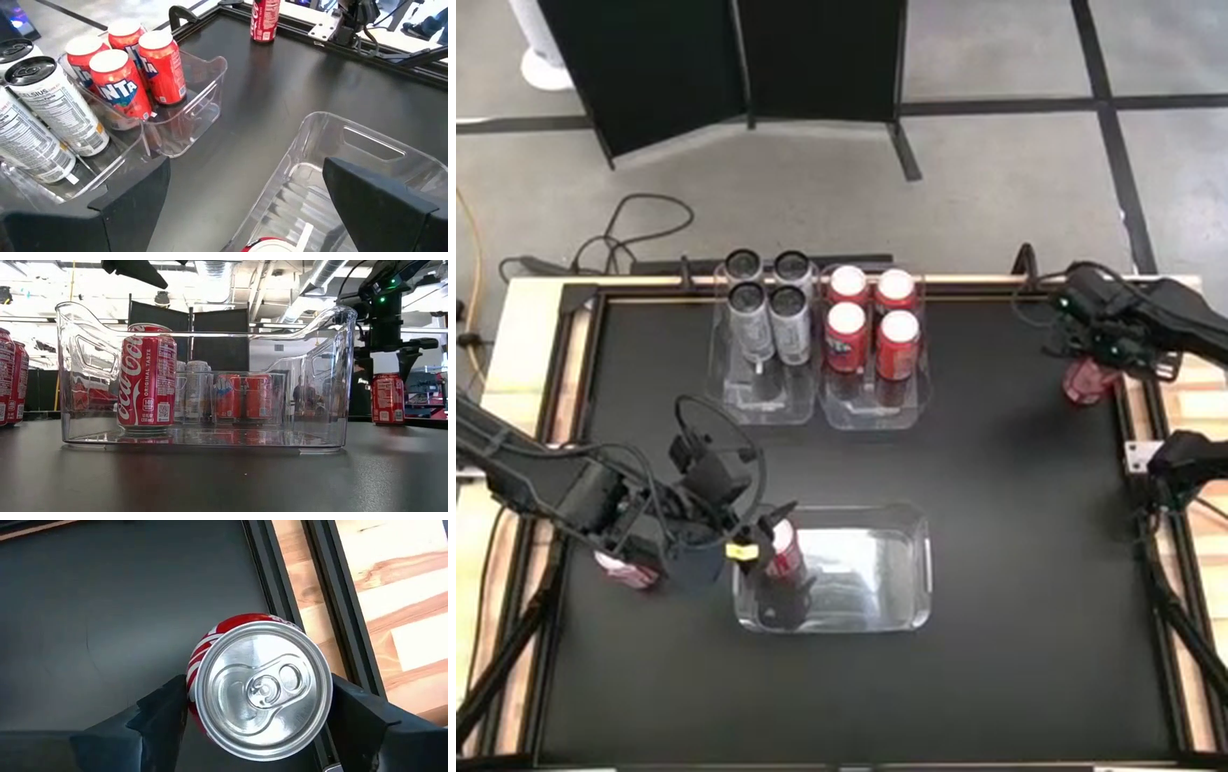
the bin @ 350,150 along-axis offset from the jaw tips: 19 cm
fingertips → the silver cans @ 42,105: 29 cm
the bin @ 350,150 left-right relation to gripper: Right
